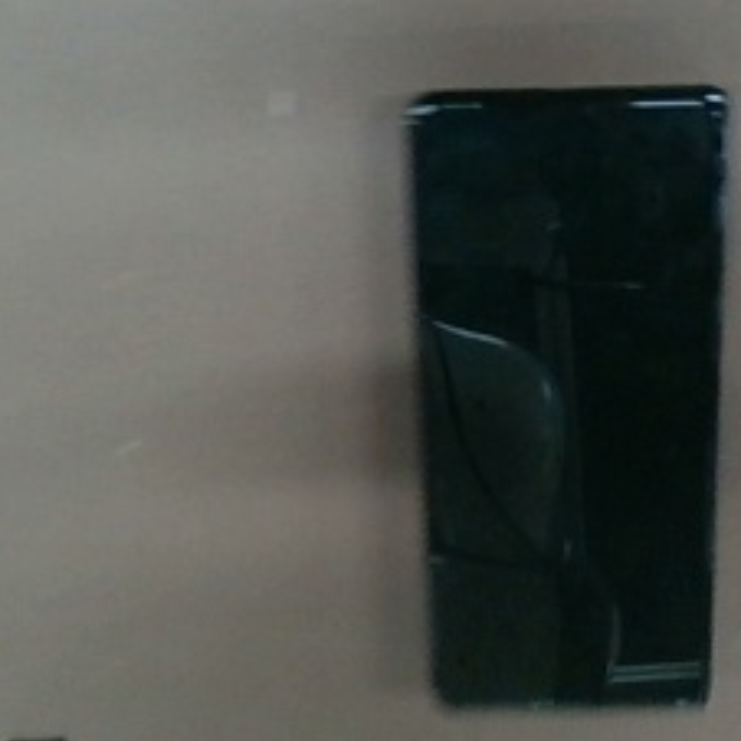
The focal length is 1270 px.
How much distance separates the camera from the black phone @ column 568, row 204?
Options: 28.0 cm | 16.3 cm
28.0 cm

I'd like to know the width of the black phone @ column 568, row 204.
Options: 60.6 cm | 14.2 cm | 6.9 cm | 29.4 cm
6.9 cm

